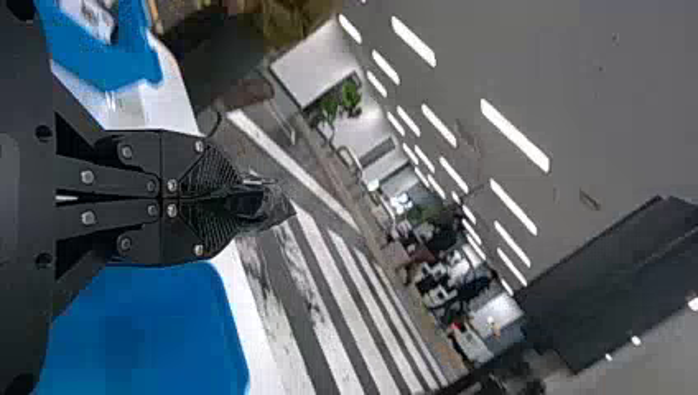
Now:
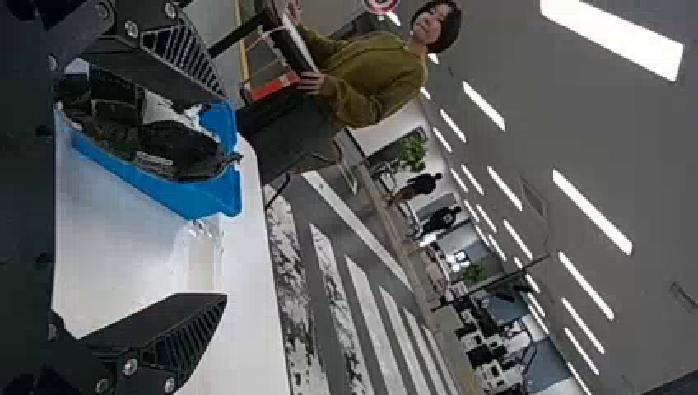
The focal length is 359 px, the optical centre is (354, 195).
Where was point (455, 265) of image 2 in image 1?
[399, 208]
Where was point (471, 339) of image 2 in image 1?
[418, 271]
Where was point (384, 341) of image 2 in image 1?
[337, 276]
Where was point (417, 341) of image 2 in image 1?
[368, 276]
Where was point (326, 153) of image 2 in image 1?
[256, 88]
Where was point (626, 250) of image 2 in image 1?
[545, 168]
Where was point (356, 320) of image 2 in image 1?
[307, 258]
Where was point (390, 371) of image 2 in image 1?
[346, 302]
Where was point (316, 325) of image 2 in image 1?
[268, 263]
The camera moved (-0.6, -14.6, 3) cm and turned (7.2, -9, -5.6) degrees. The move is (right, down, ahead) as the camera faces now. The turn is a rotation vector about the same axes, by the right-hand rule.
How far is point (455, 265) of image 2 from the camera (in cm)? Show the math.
Match in image 1: (399, 208)
Lens distortion: small
Without the rotation = (399, 208) rotated by (-7.2, 9, 5.6) degrees = (455, 262)
Shift in y = 262 - 265 = -3 px, too small to triangulate
Estimated depth ≈ 729.5 cm
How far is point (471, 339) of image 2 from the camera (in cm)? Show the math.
Match in image 1: (418, 271)
Lens distortion: small
Without the rotation = (418, 271) rotated by (-7.2, 9, 5.6) degrees = (471, 333)
Shift in y = 333 - 339 = -6 px, too small to triangulate
Estimated depth ≈ 795.0 cm
